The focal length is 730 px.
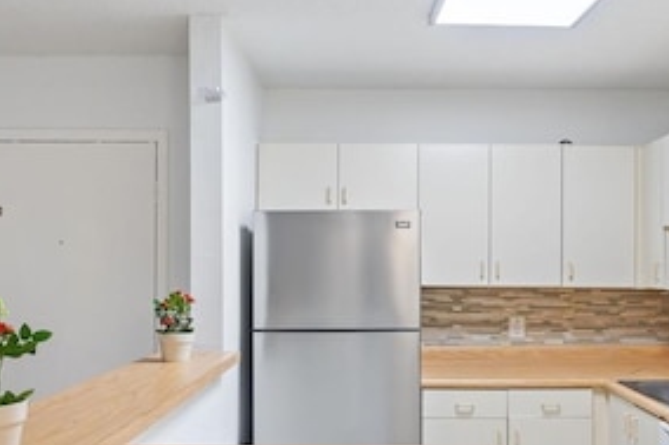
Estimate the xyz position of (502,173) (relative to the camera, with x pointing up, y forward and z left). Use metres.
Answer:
(0.25, 3.76, -0.88)

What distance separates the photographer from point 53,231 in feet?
12.5

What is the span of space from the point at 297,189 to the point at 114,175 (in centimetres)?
93

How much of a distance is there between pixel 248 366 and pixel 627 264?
6.53 ft

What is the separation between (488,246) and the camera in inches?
147

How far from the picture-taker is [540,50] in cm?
338

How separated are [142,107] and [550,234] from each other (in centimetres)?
218

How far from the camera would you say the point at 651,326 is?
395 centimetres

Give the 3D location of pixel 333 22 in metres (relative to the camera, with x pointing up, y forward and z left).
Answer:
(0.81, 3.08, -0.01)

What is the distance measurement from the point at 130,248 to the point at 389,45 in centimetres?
163

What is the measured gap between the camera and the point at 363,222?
3.40 meters

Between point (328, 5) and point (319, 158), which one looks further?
point (319, 158)

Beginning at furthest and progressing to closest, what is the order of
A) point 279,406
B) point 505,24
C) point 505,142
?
1. point 505,142
2. point 279,406
3. point 505,24

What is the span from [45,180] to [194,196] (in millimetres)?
1147

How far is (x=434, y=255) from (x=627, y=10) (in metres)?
1.48

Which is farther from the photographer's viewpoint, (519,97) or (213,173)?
(519,97)

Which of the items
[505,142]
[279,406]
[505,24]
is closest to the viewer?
[505,24]

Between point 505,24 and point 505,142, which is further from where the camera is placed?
point 505,142

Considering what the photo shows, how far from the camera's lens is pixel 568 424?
3.27 m

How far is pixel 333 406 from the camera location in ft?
10.8

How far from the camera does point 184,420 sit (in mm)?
2394

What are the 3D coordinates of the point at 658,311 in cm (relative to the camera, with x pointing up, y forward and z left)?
(-50, 396, -182)

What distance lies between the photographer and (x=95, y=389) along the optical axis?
2158 mm
